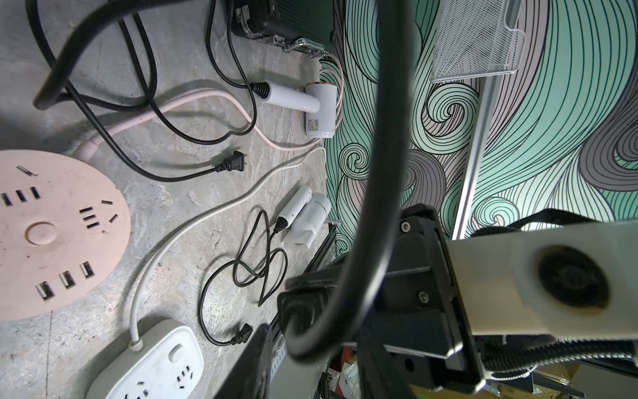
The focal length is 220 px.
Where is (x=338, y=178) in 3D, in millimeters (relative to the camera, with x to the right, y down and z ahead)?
(83, -81, 772)

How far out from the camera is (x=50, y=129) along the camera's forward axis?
17.4 centimetres

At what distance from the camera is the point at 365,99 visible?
64.2 cm

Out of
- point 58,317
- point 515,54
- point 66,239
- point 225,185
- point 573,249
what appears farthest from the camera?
point 515,54

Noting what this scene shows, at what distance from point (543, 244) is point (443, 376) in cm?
9.6

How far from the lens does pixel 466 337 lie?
0.124 meters

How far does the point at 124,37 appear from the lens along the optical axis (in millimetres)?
210

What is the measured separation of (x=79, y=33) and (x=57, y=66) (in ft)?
0.109

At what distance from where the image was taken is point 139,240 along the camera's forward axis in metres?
0.239

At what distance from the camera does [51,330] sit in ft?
0.604

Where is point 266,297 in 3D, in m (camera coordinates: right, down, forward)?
(-0.100, 0.181, 0.462)

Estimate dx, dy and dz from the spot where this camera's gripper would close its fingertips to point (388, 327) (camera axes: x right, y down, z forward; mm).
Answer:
(37, 8, 18)

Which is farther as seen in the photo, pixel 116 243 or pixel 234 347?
pixel 234 347

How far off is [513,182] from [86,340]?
32.98 inches

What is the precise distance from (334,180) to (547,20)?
0.586 metres

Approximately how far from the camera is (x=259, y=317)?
454mm

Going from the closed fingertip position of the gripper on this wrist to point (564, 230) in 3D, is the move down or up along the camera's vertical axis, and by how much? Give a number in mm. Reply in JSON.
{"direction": "up", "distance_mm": 42}

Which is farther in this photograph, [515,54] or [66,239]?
[515,54]

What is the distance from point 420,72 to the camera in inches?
22.36

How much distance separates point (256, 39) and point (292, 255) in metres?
0.416

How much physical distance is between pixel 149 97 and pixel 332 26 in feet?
1.417

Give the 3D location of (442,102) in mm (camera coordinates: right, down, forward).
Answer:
(330, -244, 576)

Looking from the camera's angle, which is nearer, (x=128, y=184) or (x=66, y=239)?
(x=66, y=239)

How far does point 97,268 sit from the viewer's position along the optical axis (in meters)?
0.186

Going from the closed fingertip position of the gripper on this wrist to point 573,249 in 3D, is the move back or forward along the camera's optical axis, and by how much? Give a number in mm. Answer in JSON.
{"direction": "back", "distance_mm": 17}

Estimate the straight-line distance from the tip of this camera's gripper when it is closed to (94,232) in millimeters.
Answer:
201

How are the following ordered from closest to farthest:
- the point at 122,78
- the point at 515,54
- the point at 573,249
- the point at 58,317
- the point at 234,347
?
the point at 573,249
the point at 58,317
the point at 122,78
the point at 234,347
the point at 515,54
